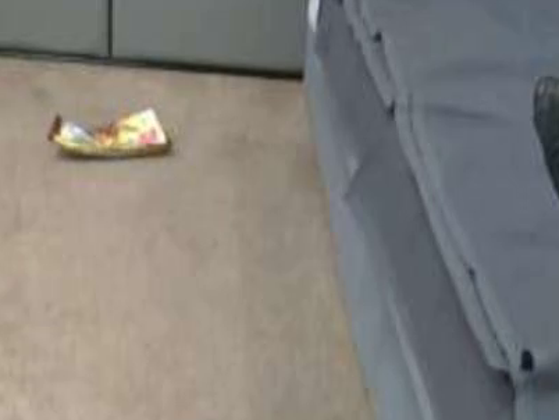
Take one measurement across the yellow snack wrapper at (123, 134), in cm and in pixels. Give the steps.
Real size ≈ 19.0 cm
Endpoints: (49, 140), (164, 131)
Apparent size = √((164 - 49)² + (140 - 131)²) = 115 px
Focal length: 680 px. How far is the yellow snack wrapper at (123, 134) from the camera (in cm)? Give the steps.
Depth = focal length · real size / apparent size = 680 · 19.0 / 115 = 112.3 cm
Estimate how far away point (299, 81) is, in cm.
140.6
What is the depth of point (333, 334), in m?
0.83
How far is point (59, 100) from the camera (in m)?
1.26
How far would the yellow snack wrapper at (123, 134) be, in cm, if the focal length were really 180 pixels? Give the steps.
Depth = focal length · real size / apparent size = 180 · 19.0 / 115 = 29.7 cm
